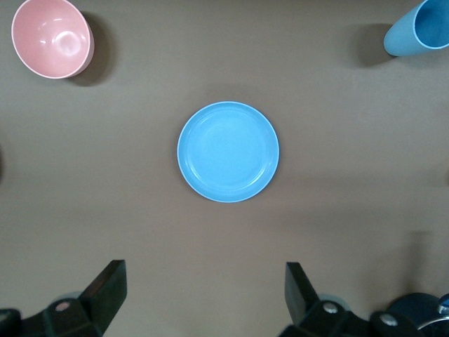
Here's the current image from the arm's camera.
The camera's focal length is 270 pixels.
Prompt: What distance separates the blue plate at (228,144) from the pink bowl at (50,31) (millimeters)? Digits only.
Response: 391

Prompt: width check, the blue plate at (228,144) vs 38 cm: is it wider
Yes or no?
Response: No

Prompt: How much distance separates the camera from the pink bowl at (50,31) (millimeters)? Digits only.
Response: 499

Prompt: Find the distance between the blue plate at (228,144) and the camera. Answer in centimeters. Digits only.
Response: 54.5

